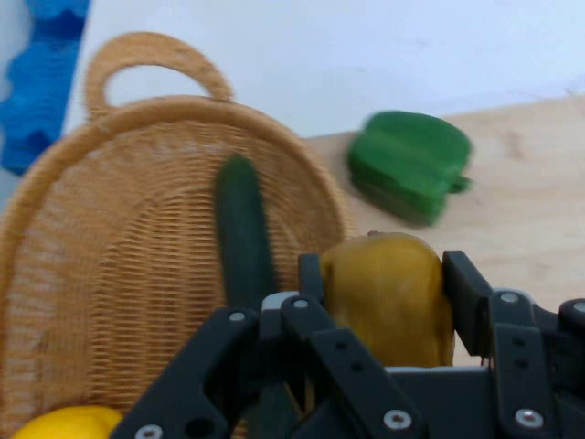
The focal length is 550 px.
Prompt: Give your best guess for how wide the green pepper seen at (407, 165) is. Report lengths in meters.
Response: About 0.083 m, judging by the image.

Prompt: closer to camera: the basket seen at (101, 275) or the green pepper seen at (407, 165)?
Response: Looks like the green pepper.

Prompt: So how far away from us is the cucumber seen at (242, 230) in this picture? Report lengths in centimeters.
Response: Looks like 39.7 cm.

